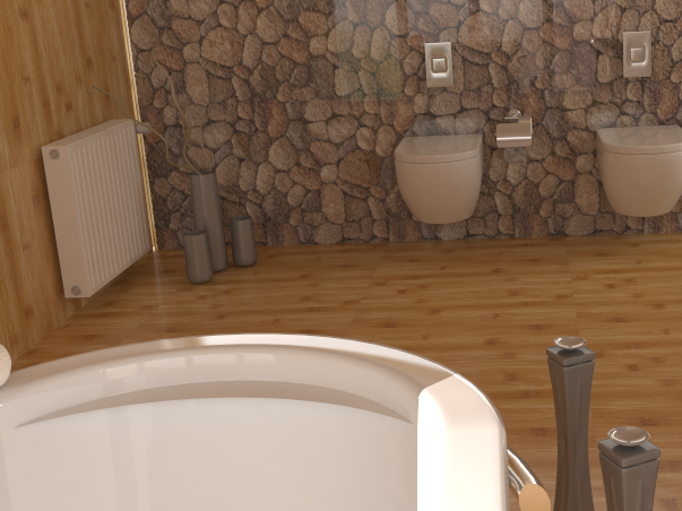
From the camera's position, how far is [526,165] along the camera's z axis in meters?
4.57

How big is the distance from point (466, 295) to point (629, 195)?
84cm

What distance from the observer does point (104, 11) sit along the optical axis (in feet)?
14.8

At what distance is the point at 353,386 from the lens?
60.4 inches

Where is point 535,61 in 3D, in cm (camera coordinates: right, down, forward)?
(87, -87, 443)

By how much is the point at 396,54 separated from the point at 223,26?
81 cm

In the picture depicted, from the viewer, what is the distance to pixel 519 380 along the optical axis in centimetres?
310

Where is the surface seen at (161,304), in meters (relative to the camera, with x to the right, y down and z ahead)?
(-0.73, 0.20, 4.17)

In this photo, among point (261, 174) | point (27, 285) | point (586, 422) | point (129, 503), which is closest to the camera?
point (129, 503)

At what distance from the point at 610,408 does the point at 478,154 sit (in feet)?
5.34

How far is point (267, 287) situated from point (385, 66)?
1158mm

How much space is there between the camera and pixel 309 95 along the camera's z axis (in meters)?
4.65

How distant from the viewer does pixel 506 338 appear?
11.3 feet

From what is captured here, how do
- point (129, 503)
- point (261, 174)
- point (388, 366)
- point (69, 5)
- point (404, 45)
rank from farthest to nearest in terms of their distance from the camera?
point (261, 174) → point (404, 45) → point (69, 5) → point (129, 503) → point (388, 366)

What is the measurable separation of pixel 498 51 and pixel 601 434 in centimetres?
224

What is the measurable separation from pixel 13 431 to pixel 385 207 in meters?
3.31

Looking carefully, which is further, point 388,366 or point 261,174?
point 261,174

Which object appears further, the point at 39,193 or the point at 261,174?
the point at 261,174

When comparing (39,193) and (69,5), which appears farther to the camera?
(69,5)

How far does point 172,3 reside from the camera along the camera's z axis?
15.2ft

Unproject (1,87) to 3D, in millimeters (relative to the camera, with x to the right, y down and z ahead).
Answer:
(-1197, -596, 3641)

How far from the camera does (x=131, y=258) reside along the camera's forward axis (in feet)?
14.5

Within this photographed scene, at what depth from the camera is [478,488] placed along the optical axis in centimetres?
118
